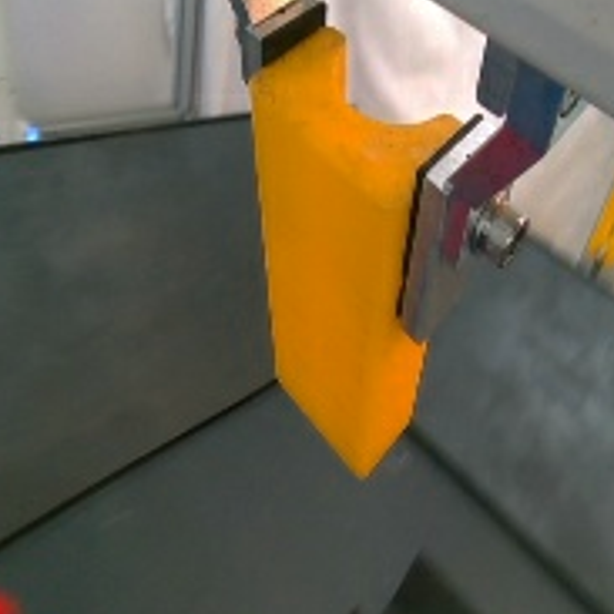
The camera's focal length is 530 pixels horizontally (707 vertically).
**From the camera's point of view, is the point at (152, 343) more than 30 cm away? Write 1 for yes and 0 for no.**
1

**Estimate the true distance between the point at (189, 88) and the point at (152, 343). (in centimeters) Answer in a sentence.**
The point at (152, 343) lies at a distance from the point at (189, 88) of about 66.5 cm.

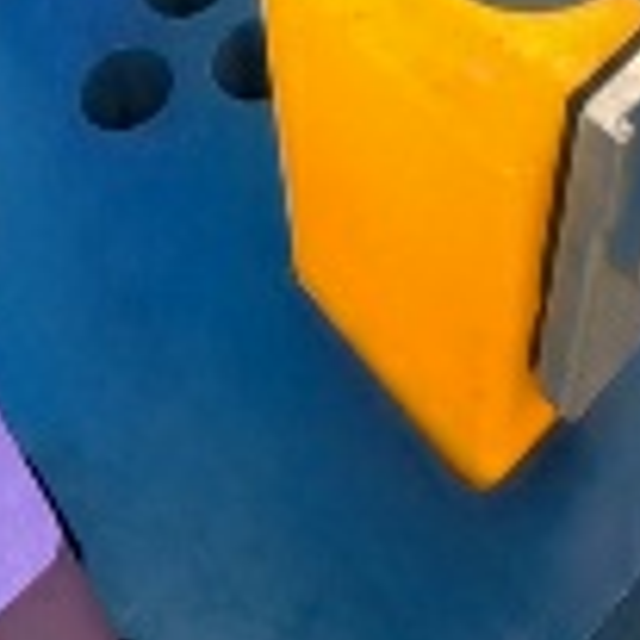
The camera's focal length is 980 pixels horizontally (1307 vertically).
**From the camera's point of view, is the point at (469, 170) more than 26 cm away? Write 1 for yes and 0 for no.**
0

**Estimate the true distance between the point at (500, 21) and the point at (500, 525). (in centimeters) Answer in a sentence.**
The point at (500, 525) lies at a distance from the point at (500, 21) of about 5.7 cm.

